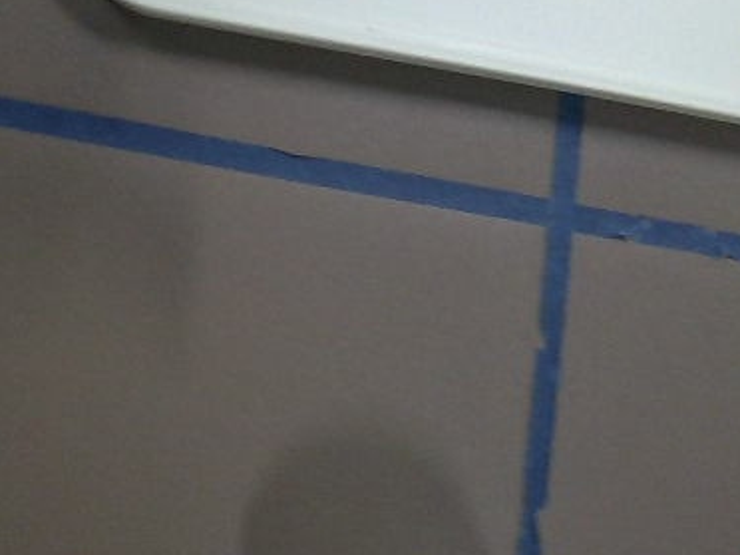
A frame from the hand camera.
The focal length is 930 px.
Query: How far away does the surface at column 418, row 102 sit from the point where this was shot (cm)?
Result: 32.1
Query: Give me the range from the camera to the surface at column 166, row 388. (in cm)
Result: 29.3
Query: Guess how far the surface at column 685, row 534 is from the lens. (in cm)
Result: 33.0
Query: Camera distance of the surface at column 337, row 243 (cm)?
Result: 31.0
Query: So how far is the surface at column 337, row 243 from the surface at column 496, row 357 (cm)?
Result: 6.7
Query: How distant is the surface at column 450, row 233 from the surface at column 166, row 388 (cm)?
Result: 10.9
